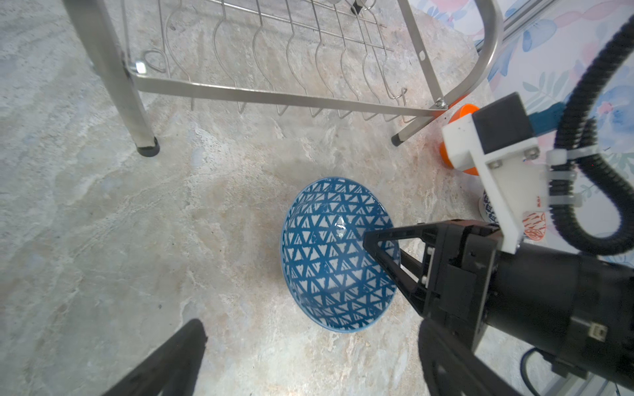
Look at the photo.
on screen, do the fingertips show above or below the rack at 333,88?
below
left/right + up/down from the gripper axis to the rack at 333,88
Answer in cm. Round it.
right: 3; up: 8
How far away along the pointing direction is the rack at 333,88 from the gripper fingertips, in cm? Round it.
28
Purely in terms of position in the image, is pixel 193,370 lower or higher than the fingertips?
lower
